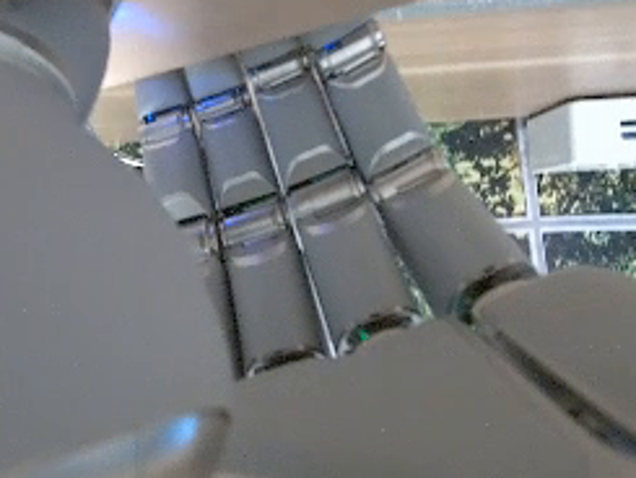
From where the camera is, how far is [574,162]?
0.494m

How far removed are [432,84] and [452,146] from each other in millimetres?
159

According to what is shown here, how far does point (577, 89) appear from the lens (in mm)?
473

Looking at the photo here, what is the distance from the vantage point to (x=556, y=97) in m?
0.497

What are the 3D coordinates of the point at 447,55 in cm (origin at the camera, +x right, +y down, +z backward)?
(6.9, -9.6, -35.1)

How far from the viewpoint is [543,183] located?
0.571 m

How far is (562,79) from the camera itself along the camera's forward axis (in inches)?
17.14

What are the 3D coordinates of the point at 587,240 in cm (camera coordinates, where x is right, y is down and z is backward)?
(22.3, -0.1, -57.2)

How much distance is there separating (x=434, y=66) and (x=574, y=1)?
0.302 ft

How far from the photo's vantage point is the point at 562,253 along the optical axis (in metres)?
0.568

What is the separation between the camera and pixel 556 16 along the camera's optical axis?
0.997ft

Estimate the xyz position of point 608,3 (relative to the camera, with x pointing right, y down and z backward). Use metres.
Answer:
(0.127, -0.099, -0.298)

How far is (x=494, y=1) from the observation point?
0.276 metres

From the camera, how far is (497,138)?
0.569 meters
